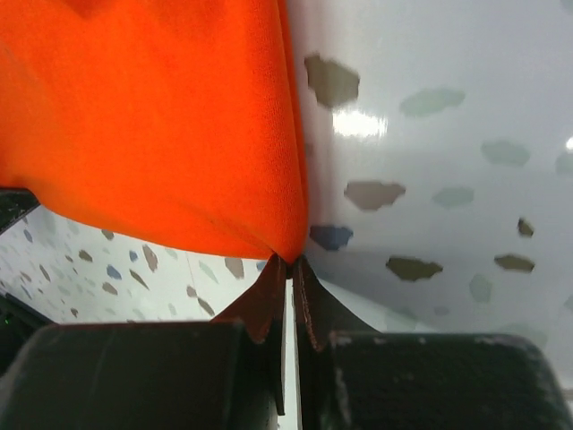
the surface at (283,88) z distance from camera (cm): 11
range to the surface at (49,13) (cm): 14
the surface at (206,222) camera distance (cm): 15
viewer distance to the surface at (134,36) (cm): 13
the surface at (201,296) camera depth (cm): 21
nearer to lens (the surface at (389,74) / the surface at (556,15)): surface at (556,15)
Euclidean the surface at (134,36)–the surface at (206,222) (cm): 8
